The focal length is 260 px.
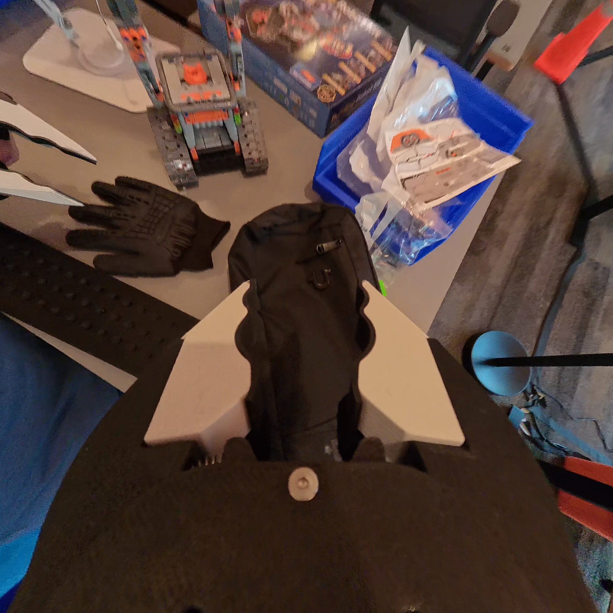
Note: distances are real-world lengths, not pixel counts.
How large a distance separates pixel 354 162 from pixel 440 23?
1.262m

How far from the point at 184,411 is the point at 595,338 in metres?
2.477

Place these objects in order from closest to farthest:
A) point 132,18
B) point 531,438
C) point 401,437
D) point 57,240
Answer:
point 401,437
point 132,18
point 57,240
point 531,438

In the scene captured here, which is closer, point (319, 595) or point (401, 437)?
point (319, 595)

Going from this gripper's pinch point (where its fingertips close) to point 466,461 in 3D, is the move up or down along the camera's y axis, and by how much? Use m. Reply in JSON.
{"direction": "down", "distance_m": 0.049}

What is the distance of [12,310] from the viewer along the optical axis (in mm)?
325

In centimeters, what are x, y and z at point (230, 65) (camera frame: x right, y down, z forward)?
(-9.5, -30.4, 32.4)

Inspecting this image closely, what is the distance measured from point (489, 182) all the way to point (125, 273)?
53.3 cm

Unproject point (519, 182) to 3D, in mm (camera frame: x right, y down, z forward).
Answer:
(1573, -918, 1898)

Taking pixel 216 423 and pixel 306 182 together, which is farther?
pixel 306 182

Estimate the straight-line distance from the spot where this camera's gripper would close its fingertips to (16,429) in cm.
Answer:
45.5

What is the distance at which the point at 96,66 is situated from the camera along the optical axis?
44.4 centimetres

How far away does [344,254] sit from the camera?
0.347 m

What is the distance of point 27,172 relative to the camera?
39.5 centimetres

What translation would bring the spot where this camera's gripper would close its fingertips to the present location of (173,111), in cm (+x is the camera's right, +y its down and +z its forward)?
(-16.7, -22.8, 16.8)

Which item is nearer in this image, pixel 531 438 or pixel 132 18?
pixel 132 18

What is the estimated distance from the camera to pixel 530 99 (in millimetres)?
2134

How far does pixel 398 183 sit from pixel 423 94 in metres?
0.141

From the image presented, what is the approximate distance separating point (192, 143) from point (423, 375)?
441mm

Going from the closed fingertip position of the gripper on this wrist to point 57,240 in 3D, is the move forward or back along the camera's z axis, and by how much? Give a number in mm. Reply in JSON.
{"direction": "forward", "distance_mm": 225}

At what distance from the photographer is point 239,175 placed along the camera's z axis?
17.31 inches

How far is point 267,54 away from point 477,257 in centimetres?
174.3

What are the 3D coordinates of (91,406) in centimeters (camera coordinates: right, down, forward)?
(-37.0, 17.2, 44.2)

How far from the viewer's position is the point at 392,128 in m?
0.383

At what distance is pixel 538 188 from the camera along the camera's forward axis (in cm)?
190.4

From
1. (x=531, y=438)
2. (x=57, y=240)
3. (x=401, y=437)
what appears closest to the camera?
(x=401, y=437)

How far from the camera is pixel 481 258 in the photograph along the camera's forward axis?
5.570ft
